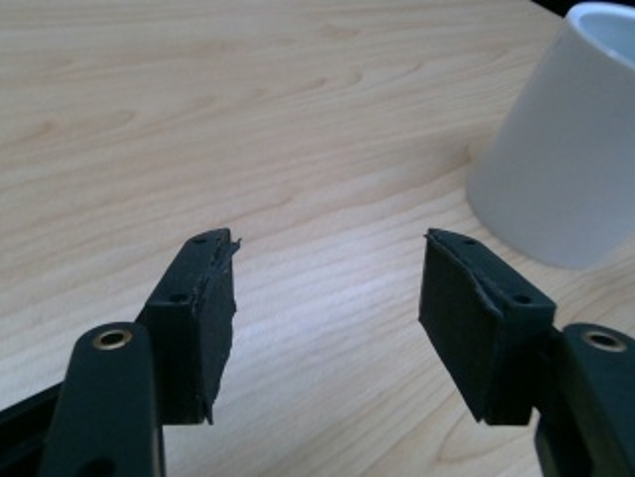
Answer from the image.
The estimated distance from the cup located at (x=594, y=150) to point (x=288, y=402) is 160mm.
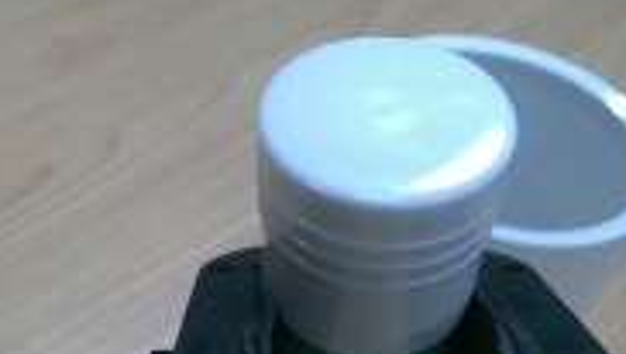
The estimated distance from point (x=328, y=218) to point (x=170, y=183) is 238mm.
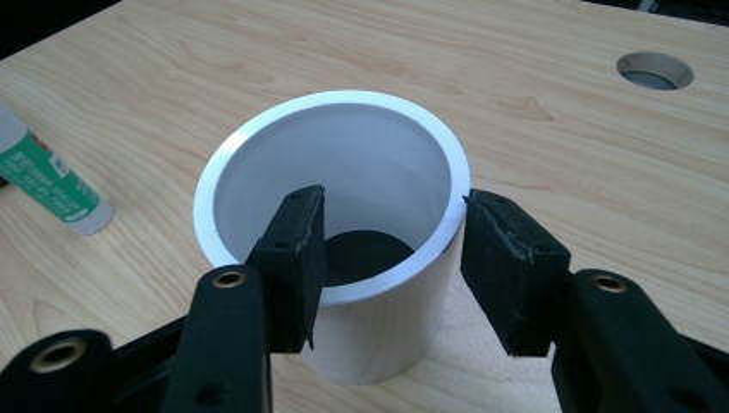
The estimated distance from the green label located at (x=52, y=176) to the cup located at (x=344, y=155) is 166mm.
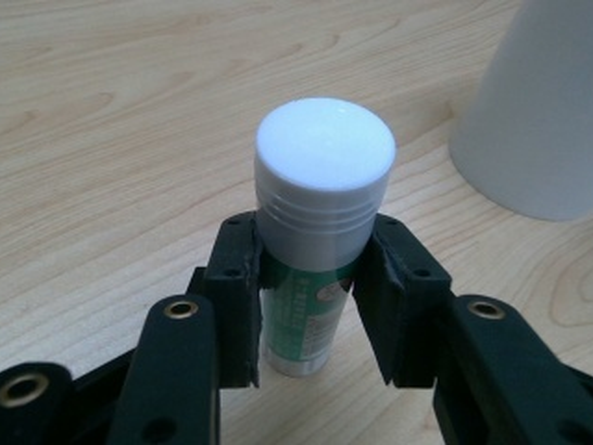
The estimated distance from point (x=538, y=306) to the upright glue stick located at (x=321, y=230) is 144mm.
